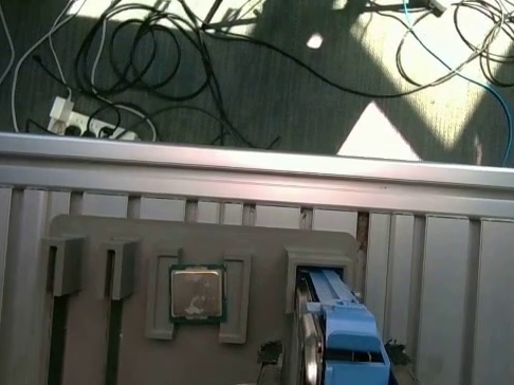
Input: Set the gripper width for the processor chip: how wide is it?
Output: 33 mm
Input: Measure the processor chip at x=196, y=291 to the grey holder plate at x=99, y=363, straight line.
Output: 83 mm
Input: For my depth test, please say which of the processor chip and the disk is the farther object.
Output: the processor chip
